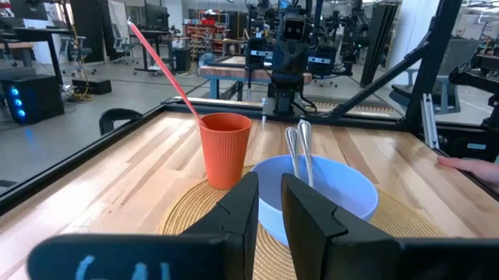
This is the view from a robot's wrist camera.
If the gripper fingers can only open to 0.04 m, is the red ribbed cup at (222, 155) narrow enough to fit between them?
no
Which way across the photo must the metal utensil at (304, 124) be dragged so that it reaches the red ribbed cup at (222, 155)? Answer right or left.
left
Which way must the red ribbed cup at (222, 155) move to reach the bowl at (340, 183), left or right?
right
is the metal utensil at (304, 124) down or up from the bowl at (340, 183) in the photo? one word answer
up
